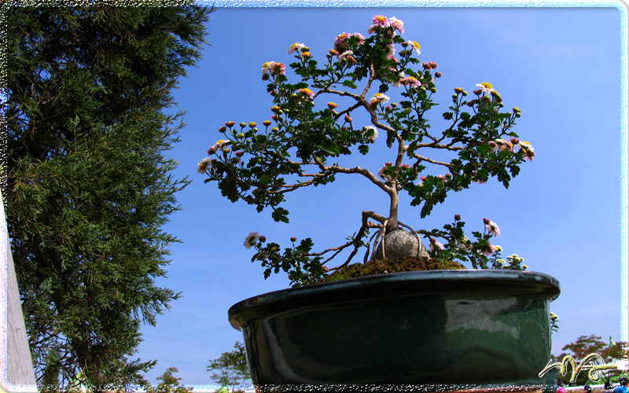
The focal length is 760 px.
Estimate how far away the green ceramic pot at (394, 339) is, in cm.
60.5
